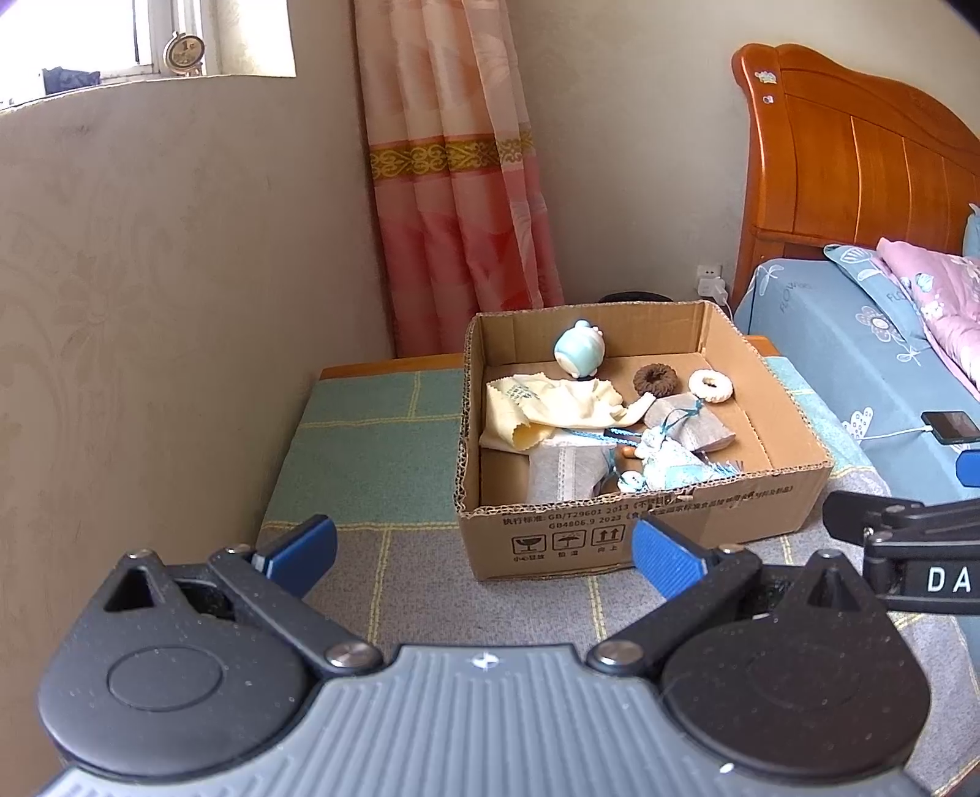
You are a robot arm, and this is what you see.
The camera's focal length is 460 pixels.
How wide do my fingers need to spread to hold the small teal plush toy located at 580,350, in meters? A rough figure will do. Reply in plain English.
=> I'd say 0.05 metres.
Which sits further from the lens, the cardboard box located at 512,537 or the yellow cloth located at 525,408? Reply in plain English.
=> It would be the yellow cloth.
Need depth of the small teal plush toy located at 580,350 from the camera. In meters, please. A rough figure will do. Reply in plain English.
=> The camera is 0.43 metres from the small teal plush toy located at 580,350.
